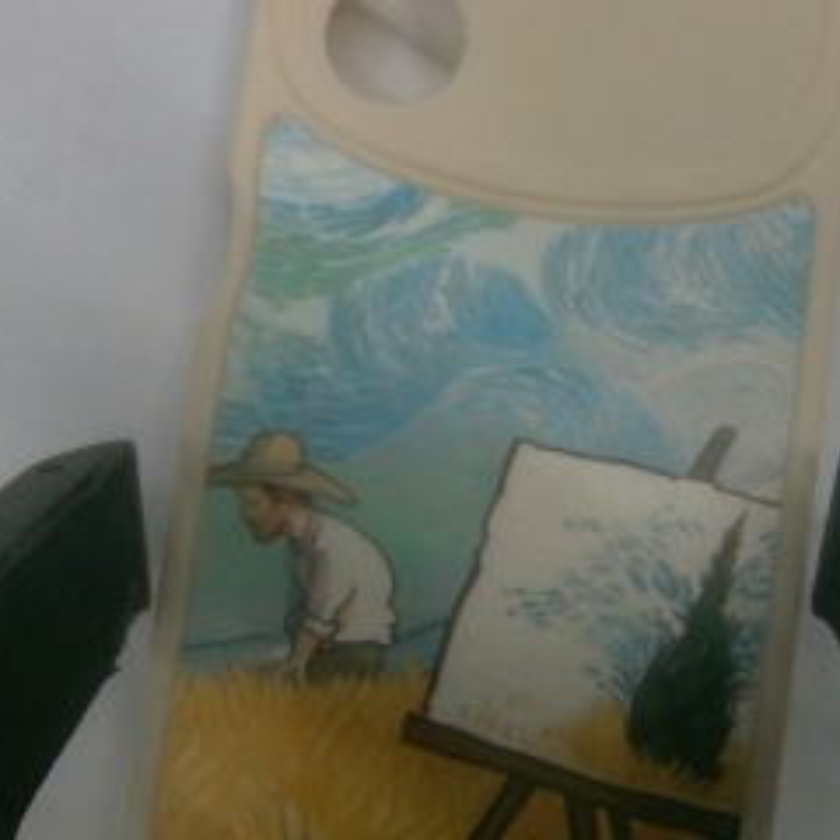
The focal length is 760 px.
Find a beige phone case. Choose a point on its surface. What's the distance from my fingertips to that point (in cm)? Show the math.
Where the fingertips would meet: pixel (469, 462), depth ≈ 11.2 cm
Beige phone case: pixel (484, 572), depth ≈ 8.4 cm
Ahead = object depth - fingertip depth = 8.4 - 11.2 = -2.8 cm
Right of the fingertips ≈ -0.1 cm
Down from the fingertips ≈ 1.0 cm
Total distance = sqrt(ahead^2 + right^2 + down^2) = sqrt((-2.8)^2 + (-0.1)^2 + 1.0^2) = 3.0 cm
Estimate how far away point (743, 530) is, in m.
0.087
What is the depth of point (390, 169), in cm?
8.8
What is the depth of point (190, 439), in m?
0.088
